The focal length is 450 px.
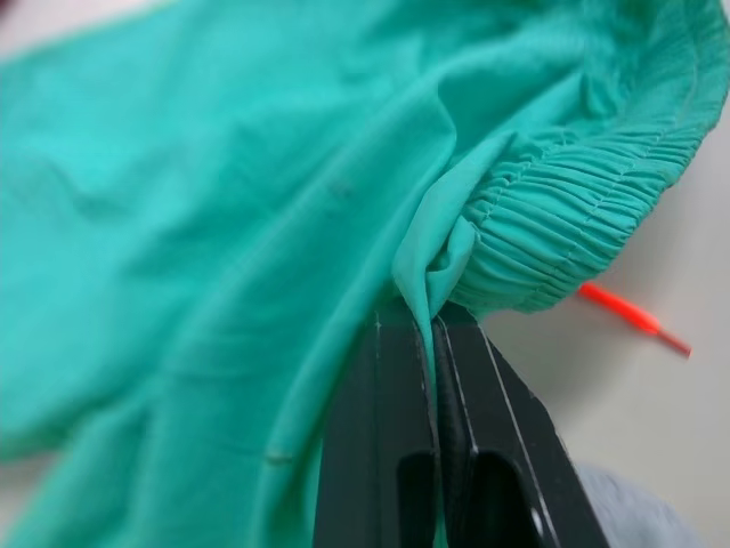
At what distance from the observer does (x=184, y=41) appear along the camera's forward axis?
8.23 inches

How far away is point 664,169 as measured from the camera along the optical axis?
9.1 centimetres

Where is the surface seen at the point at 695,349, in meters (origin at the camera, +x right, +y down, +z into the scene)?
(0.102, 0.023, 0.138)

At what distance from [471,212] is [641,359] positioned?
0.090 m

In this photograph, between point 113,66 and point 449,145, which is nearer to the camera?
point 449,145

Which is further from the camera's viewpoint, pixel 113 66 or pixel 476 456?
pixel 113 66

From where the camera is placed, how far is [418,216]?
91mm

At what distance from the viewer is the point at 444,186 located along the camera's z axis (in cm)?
9.2

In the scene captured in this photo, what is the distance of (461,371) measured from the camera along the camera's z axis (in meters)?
0.067

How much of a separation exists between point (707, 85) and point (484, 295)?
0.070 m

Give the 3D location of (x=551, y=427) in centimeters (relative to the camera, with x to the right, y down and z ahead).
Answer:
(2.6, 2.1, 6.1)

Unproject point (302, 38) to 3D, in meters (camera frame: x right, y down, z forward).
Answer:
(-0.025, -0.093, 0.178)

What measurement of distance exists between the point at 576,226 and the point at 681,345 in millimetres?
82

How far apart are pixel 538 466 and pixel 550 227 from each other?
0.049 m

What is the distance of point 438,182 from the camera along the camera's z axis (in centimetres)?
9.4

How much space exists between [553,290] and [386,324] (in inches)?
1.61

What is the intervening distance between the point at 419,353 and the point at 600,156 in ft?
0.203

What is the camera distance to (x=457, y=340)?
71mm

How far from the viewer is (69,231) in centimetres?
18.9

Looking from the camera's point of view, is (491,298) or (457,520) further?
(491,298)

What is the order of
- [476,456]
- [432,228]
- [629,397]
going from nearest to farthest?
[476,456] < [432,228] < [629,397]

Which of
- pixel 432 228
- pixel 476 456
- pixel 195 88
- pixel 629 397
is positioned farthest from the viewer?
pixel 195 88

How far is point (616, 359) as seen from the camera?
143 millimetres
